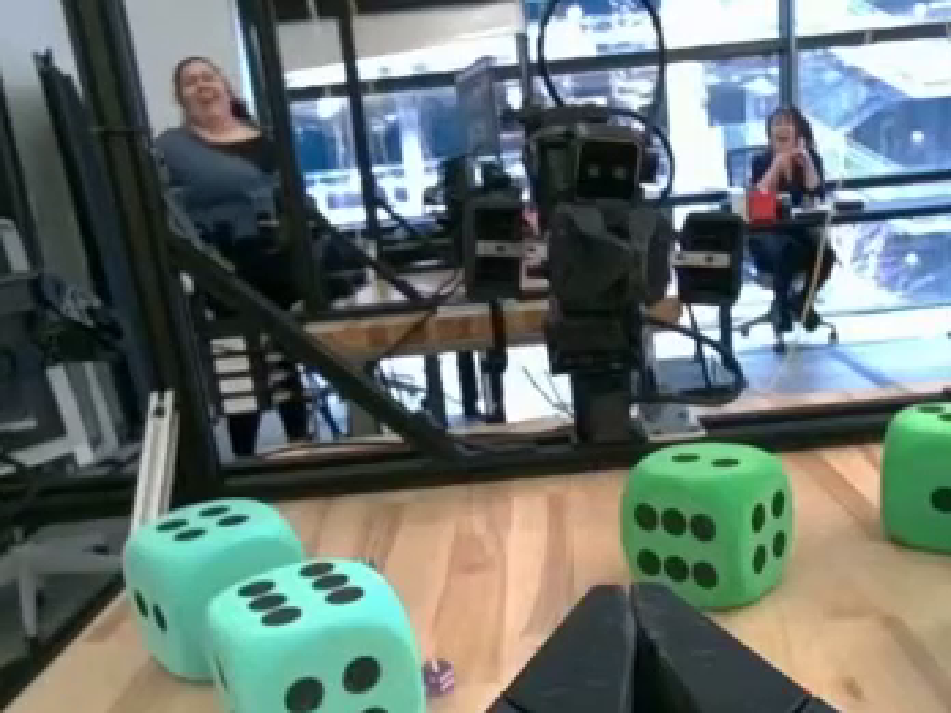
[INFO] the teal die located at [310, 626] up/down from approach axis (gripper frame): Down 13.1 centimeters.
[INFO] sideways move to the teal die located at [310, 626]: Left 11.4 centimeters.
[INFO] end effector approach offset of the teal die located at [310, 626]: 22.9 centimeters.
